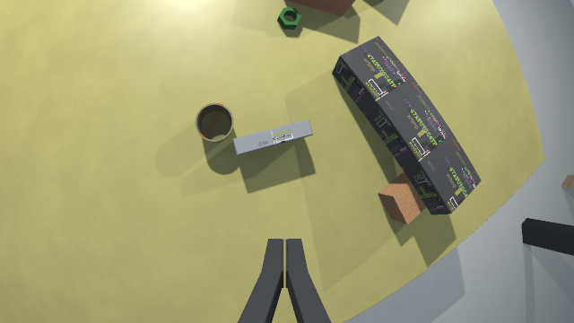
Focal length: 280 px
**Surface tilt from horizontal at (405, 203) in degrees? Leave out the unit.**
0

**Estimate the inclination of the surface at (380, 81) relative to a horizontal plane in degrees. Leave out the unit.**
13

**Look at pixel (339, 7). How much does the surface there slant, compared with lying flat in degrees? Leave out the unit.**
90

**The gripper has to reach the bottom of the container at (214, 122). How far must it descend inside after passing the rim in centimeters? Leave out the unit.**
2

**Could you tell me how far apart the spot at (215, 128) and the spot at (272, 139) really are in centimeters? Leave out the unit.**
5

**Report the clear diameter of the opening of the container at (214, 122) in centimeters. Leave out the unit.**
3

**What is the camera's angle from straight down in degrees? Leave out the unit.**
12

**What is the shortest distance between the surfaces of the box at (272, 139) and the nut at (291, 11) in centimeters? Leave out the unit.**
9

